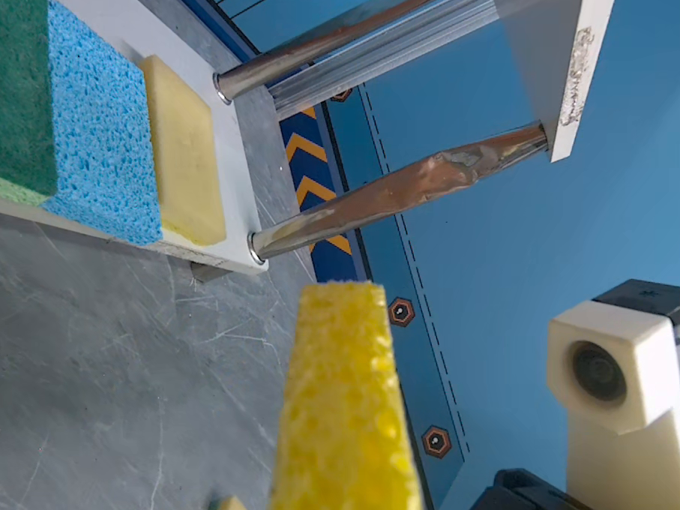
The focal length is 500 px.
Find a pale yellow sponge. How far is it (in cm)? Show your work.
Location: (180, 115)
Opposite edges: (172, 70), (196, 244)
Span in the image = √((196 − 172)² + (244 − 70)²) = 176 px
Real span ≈ 12.5 cm
Distance from the camera = focal length × real span / span in the image = 500 × 12.5 / 176 = 35.5 cm
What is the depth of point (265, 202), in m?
0.70
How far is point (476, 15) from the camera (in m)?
0.82
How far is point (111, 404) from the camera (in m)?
0.34
